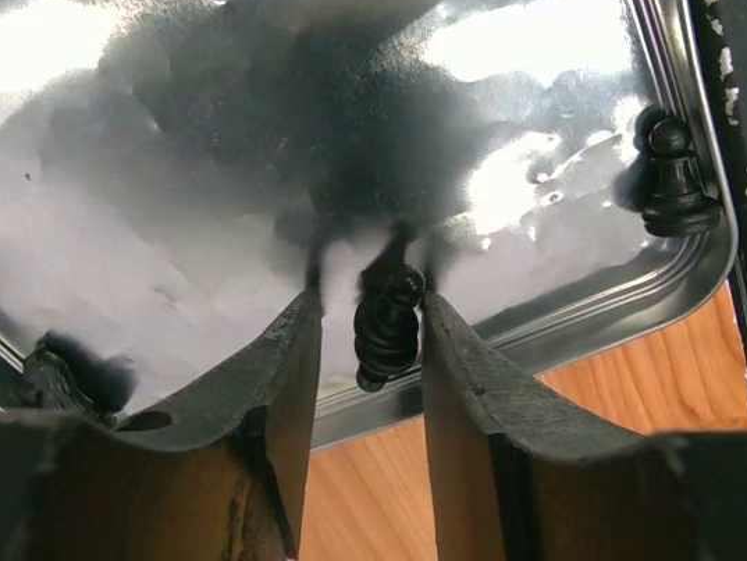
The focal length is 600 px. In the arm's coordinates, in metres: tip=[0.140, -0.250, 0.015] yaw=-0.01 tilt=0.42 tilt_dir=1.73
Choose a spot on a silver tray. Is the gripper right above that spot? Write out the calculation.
Silver tray: pixel (106, 80)
Going straight down, the gripper lands at: (371, 303)
Offset right in the picture ≈ -0.057 m
Offset up in the picture ≈ 0.053 m
Picture right, in the arm's axes = (cos(yaw), sin(yaw)) = (cos(-0.01), sin(-0.01)) = (1.000, -0.010)
Picture up, in the arm's axes = (-sin(yaw), cos(yaw)) = (0.010, 1.000)
Move = offset right × picture right + offset up × picture up = -0.057 × (1.000, -0.010) + 0.053 × (0.010, 1.000) = (-0.056, 0.054) m
Target = tip + move = (0.140, -0.250) + (-0.056, 0.054) = (0.084, -0.196) m
Distance to move = √((-0.056)² + 0.054²) = 0.078 m
Lined up (within 0.02 m)? 0.078 ≥ 0.02, so no
